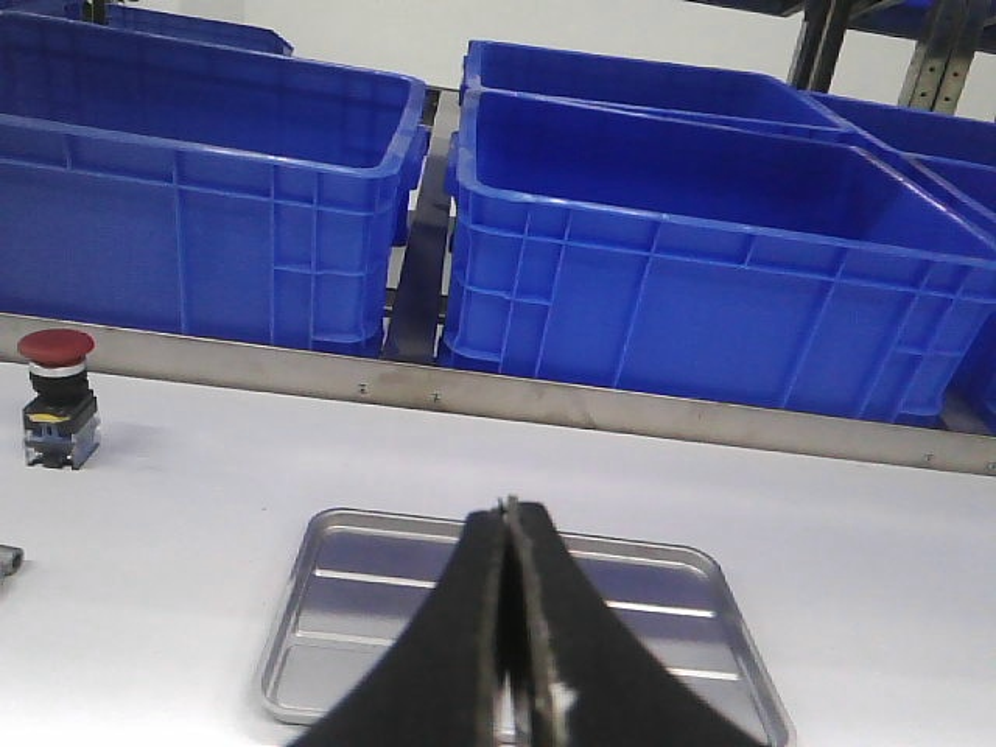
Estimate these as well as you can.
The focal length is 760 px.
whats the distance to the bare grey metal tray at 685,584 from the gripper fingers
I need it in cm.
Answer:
approximately 35.2 centimetres
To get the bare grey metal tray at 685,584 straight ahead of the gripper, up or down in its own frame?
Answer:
down
